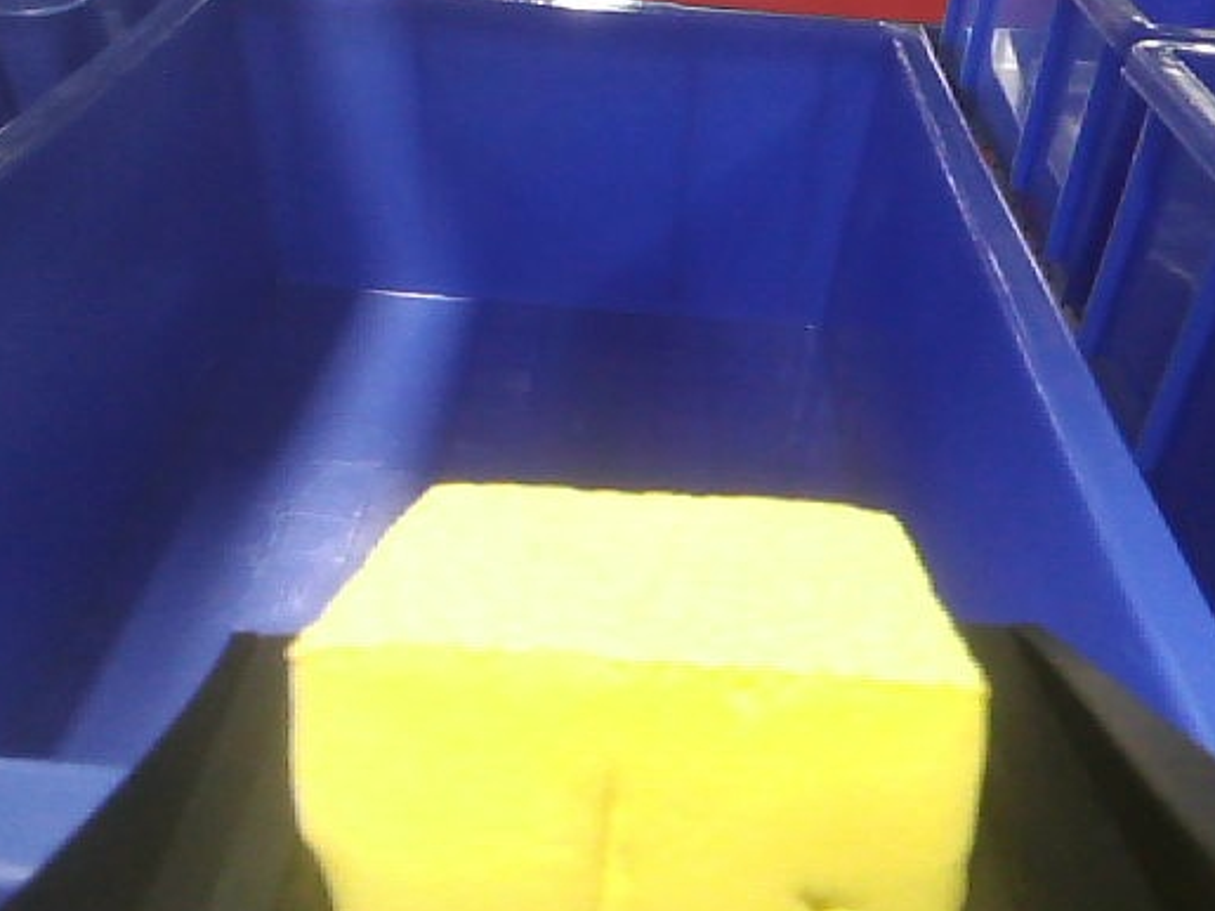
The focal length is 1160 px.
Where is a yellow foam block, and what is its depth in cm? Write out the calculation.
Location: (631, 742)
Endpoints: (293, 741), (982, 741)
Size in pixels = 982 - 293 = 689 px
Real size ≈ 4.6 cm
Distance = focal length × real size / size in pixels = 1160 × 4.6 / 689 = 7.7 cm
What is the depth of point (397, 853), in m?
0.080
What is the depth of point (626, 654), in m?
0.075
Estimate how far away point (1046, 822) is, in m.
0.083
